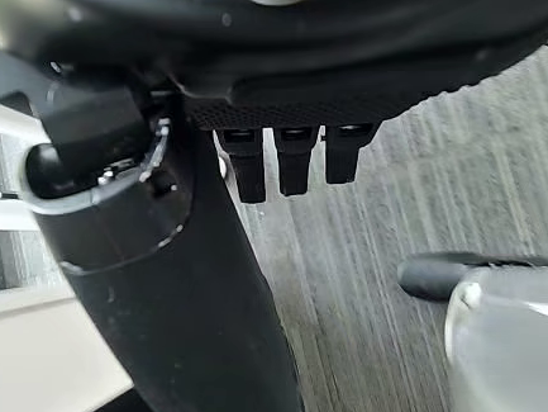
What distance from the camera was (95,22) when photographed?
0.147 feet

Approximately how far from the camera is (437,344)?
56.4cm

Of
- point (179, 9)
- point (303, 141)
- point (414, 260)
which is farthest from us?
point (414, 260)

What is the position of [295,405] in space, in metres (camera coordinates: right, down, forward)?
(0.005, 0.052, 0.098)

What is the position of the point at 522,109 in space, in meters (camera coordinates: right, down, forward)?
(0.347, -0.134, 0.573)

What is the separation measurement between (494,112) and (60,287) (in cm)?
60.8

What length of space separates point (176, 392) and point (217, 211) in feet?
0.132

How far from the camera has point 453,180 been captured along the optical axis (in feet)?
1.910

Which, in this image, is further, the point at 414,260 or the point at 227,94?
the point at 414,260

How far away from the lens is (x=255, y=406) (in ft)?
0.282

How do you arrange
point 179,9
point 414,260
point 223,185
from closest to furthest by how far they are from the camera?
point 179,9 → point 223,185 → point 414,260

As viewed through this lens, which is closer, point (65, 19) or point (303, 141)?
point (65, 19)

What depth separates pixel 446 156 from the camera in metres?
0.590

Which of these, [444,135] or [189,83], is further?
[444,135]

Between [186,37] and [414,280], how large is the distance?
1.817 ft

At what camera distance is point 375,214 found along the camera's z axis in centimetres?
60.3

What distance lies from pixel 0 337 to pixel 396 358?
1.679 ft

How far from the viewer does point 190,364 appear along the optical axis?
0.075m

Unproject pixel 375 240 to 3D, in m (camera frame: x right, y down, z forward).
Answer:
(0.154, 0.054, 0.598)

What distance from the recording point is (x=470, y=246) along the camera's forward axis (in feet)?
1.851

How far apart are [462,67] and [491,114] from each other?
607 millimetres

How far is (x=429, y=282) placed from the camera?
1.718 feet
